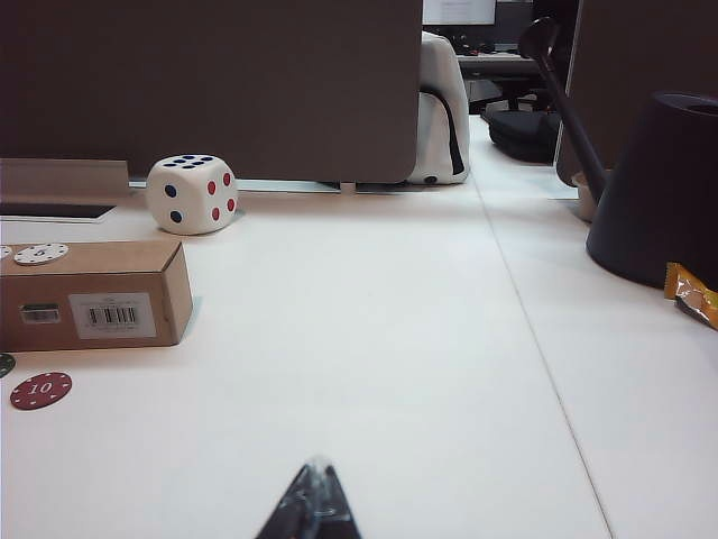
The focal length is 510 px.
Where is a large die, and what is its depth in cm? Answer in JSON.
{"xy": [193, 193], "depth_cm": 59.6}
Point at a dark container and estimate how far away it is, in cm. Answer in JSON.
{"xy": [663, 191], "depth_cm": 48.1}
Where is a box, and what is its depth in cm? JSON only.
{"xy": [90, 291], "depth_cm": 39.0}
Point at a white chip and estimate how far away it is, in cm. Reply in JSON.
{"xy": [42, 255], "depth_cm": 40.8}
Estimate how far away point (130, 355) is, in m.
0.404
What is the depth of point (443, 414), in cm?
34.3
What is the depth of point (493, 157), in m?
0.970
